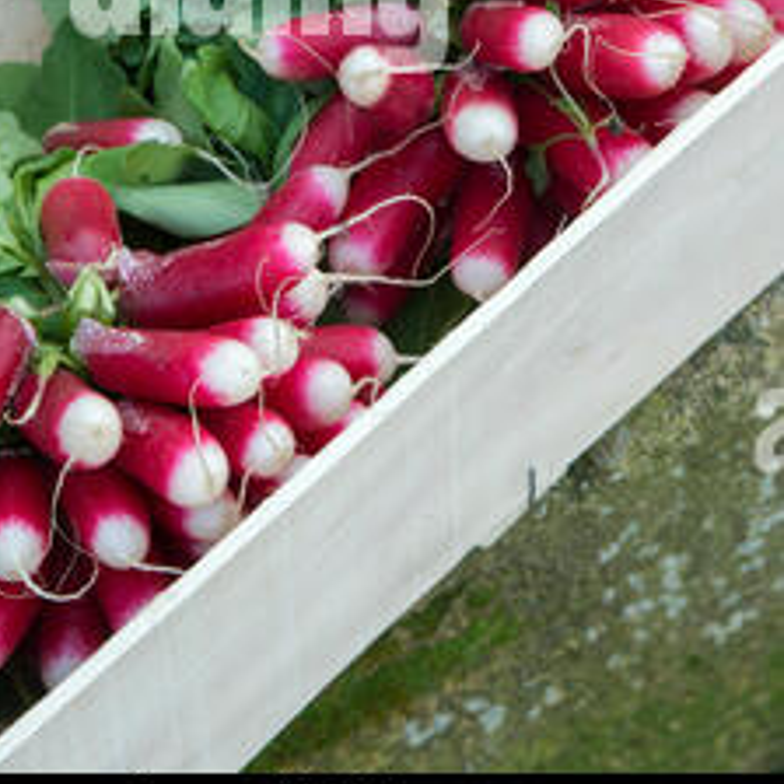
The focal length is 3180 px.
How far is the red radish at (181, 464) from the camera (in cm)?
78.9
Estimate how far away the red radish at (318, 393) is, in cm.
81.1
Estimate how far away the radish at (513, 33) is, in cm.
83.6
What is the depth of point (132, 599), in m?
0.81
